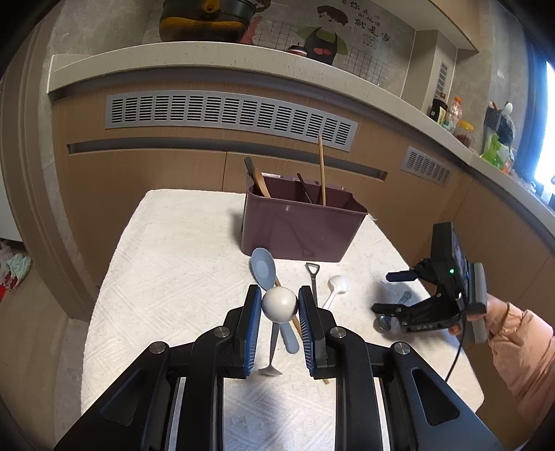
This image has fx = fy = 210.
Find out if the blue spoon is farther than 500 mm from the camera no
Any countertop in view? yes
